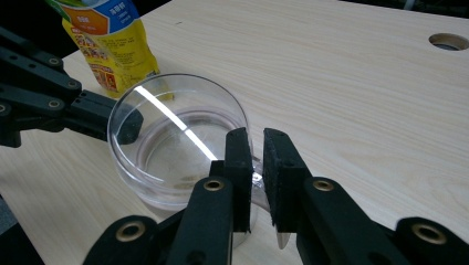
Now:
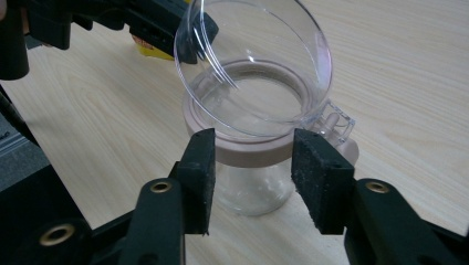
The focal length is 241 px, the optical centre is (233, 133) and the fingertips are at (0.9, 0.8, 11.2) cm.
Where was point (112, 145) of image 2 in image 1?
[80, 195]
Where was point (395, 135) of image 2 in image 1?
[349, 154]
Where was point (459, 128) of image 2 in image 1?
[406, 140]
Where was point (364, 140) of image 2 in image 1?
[321, 163]
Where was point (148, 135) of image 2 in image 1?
[116, 181]
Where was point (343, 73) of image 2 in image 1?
[299, 96]
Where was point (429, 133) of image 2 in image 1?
[380, 148]
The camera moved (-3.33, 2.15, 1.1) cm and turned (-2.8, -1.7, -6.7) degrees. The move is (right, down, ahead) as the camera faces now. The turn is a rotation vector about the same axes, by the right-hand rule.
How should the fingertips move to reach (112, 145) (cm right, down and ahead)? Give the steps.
Match in image 1: (80, 195)
Lens distortion: small
With the camera's turn undone = (80, 195) rotated by (2.8, 1.7, 6.7) degrees = (86, 164)
Shift in x = 86 − 112 = -26 px
Pixels from centre = 86 − 233 = -147 px
Depth = (focal length × move right − pixels from centre × move ahead) ÷ shift = (241 × (-3.33) − (-147) × 1.1) ÷ (-26) = (-802.53 − (-161.7)) ÷ (-26) = -640.83 ÷ (-26) = 24.6 cm
Right of the camera = (x − centre x) × depth ÷ focal length = (112 − 233) × 24.6 ÷ 241 = -12.4 cm
Down from the camera = (y − centre y) × depth ÷ focal length = (145 − 133) × 24.6 ÷ 241 = 1.2 cm
From the fingertips = (right, down, depth) − fingertips = (-12.4, 1.2, 24.6) − (0.9, 0.8, 11.2) = (-13.3, 0.4, 13.4) cm
Between the fingers? no
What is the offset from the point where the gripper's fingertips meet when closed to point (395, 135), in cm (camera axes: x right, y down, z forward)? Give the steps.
Match in image 1: (349, 154)
Lens distortion: small
With the camera's turn undone = (349, 154) rotated by (2.8, 1.7, 6.7) degrees = (355, 156)
Shift in x = 355 − 395 = -40 px
Pixels from centre = 355 − 233 = 122 px
Depth = (focal length × move right − pixels from centre × move ahead) ÷ shift = (241 × (-3.33) − 122 × 1.1) ÷ (-40) = (-802.53 − 134.2) ÷ (-40) = -936.73 ÷ (-40) = 23.4 cm
Right of the camera ≈ 15.9 cm
Down from the camera ≈ 0.2 cm
From the fingertips = (right, down, depth) − fingertips = (15.9, 0.2, 23.4) − (0.9, 0.8, 11.2) = (15.0, -0.6, 12.2) cm
Between the fingers? no
